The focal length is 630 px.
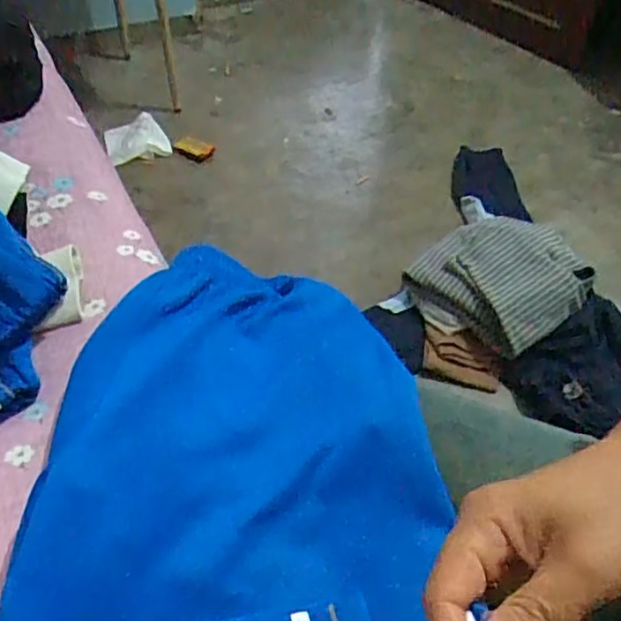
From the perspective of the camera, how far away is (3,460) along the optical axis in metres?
0.46

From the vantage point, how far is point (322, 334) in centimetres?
54.8

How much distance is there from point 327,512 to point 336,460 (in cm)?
3.8

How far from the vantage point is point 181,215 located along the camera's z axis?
149.9 cm

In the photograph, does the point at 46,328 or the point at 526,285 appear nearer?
the point at 46,328

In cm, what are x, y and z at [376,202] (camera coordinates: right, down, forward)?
(16.9, -27.8, 162.8)

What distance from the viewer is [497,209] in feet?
5.12

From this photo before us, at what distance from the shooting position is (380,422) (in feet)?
1.54

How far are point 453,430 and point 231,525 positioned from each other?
0.570ft

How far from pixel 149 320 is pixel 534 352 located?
2.747 ft

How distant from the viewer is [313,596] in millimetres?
386

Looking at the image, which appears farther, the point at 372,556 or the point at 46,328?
the point at 46,328

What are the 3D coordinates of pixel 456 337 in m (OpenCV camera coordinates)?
(0.277, 0.051, 1.199)

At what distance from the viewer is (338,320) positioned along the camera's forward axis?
0.56 m

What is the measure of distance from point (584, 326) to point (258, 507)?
3.075 ft

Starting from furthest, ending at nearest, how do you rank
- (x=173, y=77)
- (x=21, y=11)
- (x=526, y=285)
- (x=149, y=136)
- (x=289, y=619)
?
(x=173, y=77) → (x=149, y=136) → (x=526, y=285) → (x=21, y=11) → (x=289, y=619)

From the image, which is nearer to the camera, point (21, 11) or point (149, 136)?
point (21, 11)

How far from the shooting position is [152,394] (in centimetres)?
46.3

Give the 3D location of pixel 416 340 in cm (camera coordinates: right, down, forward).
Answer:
(20.2, 5.6, 120.1)

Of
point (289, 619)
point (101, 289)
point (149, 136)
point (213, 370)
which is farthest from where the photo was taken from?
point (149, 136)

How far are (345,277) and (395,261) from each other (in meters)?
0.14

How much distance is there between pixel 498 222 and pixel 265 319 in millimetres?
909

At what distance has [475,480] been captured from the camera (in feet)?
1.47
